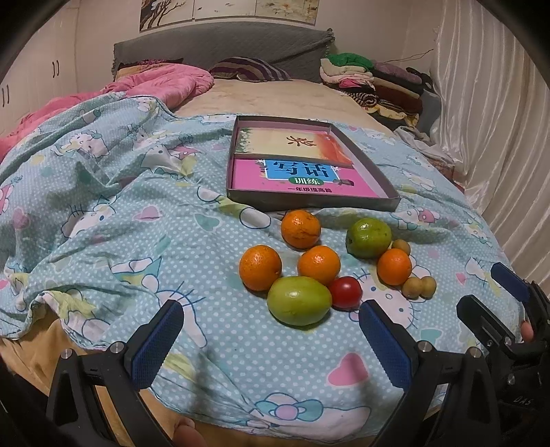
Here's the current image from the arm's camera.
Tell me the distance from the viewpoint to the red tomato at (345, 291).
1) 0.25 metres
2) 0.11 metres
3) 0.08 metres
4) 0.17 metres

4

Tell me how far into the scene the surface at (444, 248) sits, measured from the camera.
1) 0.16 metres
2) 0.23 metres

2

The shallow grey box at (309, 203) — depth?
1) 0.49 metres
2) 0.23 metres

2

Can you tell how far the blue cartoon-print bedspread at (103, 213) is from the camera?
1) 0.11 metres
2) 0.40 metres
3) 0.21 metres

3

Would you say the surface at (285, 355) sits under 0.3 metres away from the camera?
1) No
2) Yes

2

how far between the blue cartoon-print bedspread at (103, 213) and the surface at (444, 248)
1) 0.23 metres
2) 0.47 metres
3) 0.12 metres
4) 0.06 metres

2

